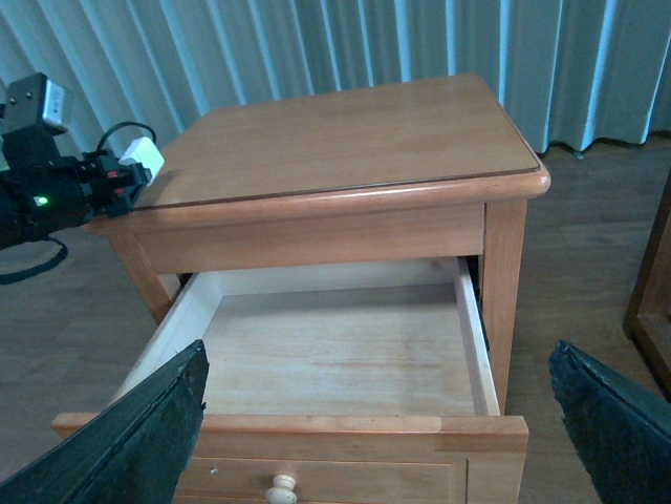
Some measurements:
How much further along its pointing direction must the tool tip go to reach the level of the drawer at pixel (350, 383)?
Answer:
The drawer at pixel (350, 383) lies ahead of the gripper tips, along the gripper axis, by 10 inches.
